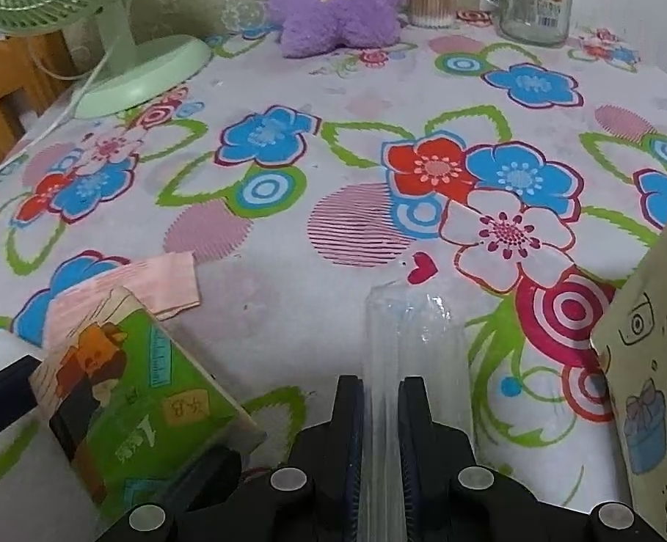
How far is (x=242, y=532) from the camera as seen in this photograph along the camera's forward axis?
0.213ft

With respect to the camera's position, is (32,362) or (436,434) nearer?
(436,434)

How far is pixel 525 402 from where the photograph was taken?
15.6 cm

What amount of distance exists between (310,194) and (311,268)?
0.058 m

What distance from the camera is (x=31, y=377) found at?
133mm

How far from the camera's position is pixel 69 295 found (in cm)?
22.2

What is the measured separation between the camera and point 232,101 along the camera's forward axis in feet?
1.185

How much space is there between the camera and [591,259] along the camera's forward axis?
7.78 inches

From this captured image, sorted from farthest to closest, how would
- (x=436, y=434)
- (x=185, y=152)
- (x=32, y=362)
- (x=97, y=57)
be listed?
1. (x=97, y=57)
2. (x=185, y=152)
3. (x=32, y=362)
4. (x=436, y=434)

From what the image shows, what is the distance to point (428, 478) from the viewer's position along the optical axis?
0.078m

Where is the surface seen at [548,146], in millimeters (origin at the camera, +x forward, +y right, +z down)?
(265, 139, -83)

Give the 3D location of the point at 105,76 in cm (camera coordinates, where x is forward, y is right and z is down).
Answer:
(41.5, -25.3, -21.0)

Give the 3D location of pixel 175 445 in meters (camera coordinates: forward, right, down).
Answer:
(0.110, -0.043, 0.046)

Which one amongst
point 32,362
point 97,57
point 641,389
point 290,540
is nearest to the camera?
point 290,540

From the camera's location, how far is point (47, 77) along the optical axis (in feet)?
1.610

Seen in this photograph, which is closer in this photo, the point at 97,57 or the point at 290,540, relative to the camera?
the point at 290,540

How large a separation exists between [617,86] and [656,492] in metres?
0.358

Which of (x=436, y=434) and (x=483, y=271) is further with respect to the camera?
(x=483, y=271)

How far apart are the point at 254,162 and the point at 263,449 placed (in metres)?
0.191

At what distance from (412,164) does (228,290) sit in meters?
0.131

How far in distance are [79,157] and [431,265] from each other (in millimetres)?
318

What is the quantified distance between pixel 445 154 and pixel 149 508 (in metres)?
0.253

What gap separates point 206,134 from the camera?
328 mm
